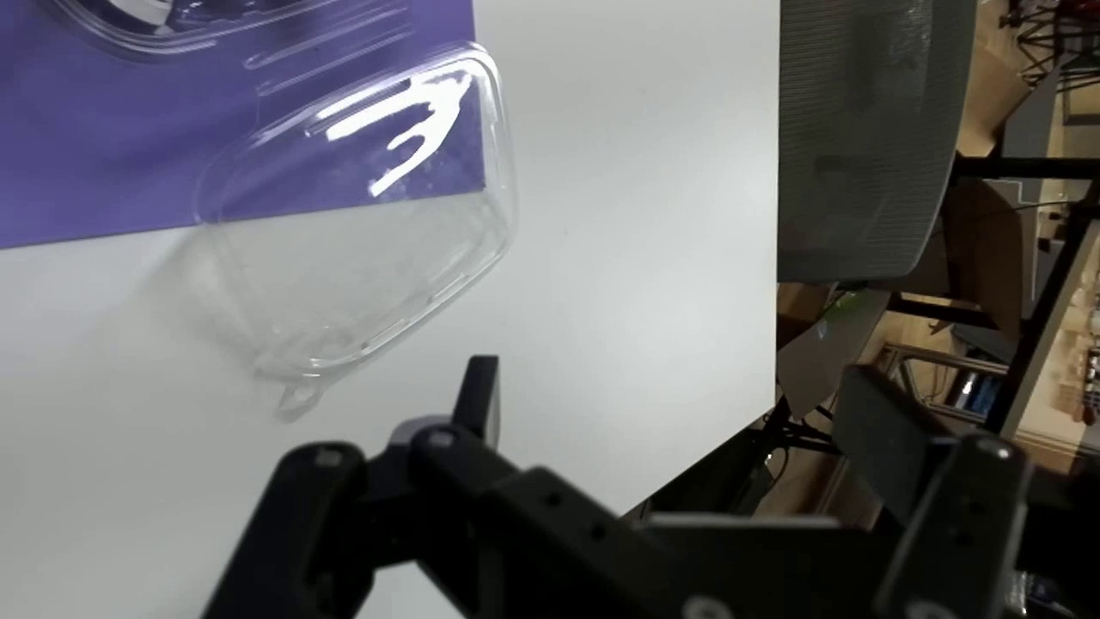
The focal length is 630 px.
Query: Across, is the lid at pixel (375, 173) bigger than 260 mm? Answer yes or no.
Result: No
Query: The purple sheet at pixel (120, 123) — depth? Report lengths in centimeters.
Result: 26.8 cm
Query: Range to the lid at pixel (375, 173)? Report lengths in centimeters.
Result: 34.7 cm
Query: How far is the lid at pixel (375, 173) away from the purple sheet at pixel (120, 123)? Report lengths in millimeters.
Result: 117 mm
